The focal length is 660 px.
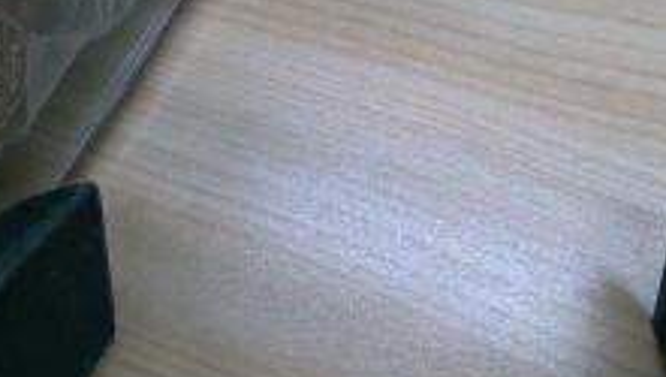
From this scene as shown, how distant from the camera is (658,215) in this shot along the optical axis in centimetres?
10.6

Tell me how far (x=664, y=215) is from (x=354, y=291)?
52 mm

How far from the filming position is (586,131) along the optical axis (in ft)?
0.370

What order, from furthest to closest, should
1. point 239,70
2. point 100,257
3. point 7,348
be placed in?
1. point 239,70
2. point 100,257
3. point 7,348

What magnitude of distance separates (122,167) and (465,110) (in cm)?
5.9

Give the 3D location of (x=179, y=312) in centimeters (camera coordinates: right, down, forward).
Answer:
(-2.3, 1.9, 9.8)

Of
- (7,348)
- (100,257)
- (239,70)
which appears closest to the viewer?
(7,348)

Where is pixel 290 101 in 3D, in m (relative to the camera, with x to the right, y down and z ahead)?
(-0.007, -0.015, 0.115)

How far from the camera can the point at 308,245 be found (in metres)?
0.103

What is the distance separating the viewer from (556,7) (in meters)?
0.125

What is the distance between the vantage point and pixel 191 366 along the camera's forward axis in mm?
95

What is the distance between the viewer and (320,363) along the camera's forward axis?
0.095 meters

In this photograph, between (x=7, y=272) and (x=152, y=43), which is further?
(x=152, y=43)

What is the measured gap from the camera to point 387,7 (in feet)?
0.409

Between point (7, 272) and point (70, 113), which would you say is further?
point (70, 113)

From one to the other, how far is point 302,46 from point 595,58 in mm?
53

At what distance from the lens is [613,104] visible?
0.378 feet

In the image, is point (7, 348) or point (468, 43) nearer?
point (7, 348)

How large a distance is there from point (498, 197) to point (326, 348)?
0.122 ft

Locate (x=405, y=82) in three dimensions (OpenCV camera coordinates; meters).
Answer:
(0.013, -0.019, 0.117)

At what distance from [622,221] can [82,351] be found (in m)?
0.083

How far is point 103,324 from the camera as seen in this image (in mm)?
90
